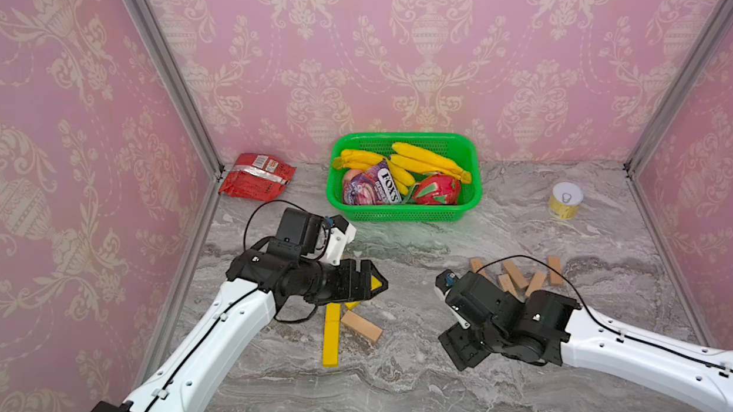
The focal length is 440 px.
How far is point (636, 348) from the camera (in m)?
0.482
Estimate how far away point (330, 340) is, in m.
0.906
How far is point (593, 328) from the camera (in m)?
0.514
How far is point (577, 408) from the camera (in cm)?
83.0
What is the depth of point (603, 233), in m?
1.087
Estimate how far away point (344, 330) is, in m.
0.926
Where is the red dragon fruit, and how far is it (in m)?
(442, 190), 1.059 m
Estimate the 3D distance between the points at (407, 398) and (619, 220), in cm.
69.8
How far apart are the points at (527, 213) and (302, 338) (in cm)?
63.0
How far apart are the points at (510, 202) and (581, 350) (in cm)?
67.5
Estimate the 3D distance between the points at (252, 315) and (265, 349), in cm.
43.5
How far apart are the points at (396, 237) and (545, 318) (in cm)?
57.8
